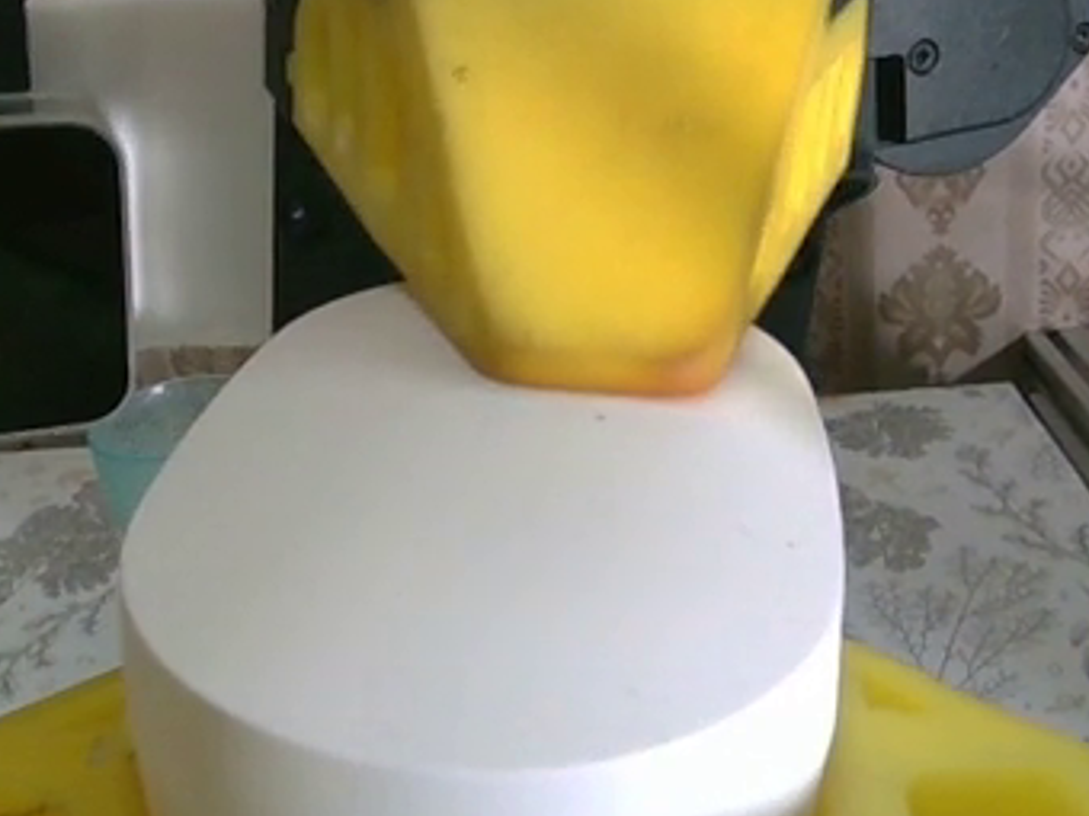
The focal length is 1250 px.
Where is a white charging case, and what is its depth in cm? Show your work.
Pixel: (482, 654)
Edge pixels: (126, 656), (837, 656)
Span in pixels = 837 - 126 = 711 px
Actual span ≈ 3.5 cm
Distance = focal length × actual span / span in pixels = 1250 × 3.5 / 711 = 6.2 cm
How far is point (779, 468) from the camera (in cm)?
7.3
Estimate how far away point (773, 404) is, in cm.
8.1
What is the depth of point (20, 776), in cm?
7.0
